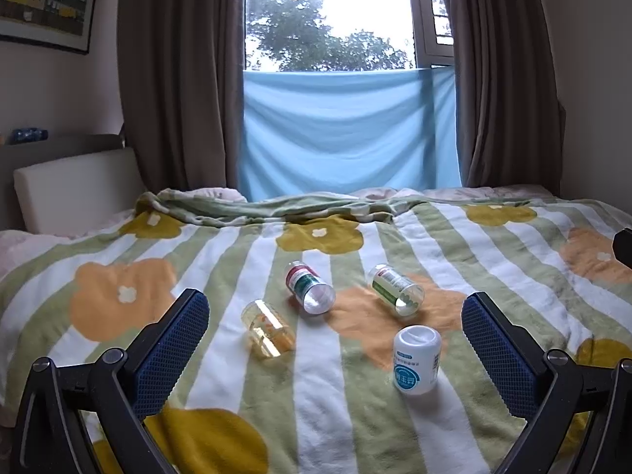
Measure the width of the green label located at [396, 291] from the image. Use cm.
5.7cm
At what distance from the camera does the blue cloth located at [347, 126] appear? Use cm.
134.9cm
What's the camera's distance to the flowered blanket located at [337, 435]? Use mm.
294mm
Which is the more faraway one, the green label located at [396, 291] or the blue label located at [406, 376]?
the green label
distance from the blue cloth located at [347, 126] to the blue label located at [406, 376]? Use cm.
117.7cm
